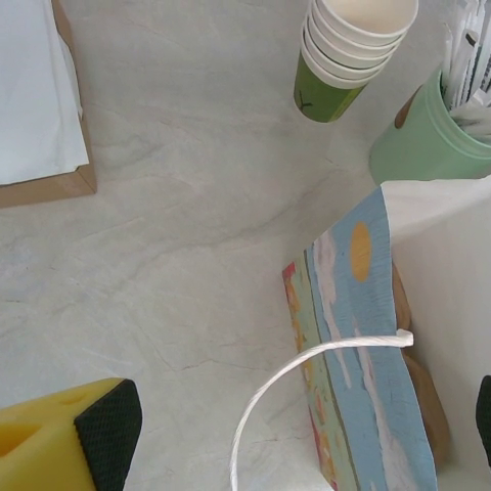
left shift needed to align gripper with the brown box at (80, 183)? Write 1 for yes and 0 for no. 1
find the forward offset of the brown box from the fingertips along the gripper's pointing direction
Round it. Tell me briefly. Still 0.30 meters.
In this wrist-cam shot, is the mint-green cup at (423, 147) on the left or the right side of the fingers? Tell me briefly. Pretty sure it's right.
I need the approach-axis distance from the fingertips to the mint-green cup at (423, 147). Round it. Tell me briefly. 0.31 meters in the pointing direction.
